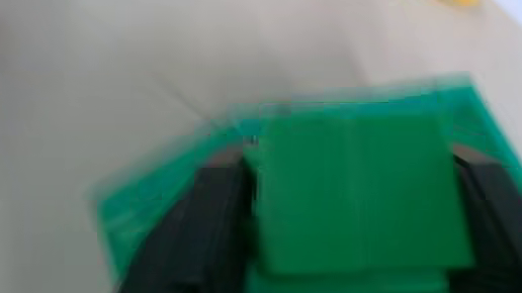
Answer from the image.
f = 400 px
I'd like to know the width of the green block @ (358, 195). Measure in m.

0.037 m.

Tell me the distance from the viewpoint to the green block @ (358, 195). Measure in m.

0.073 m.

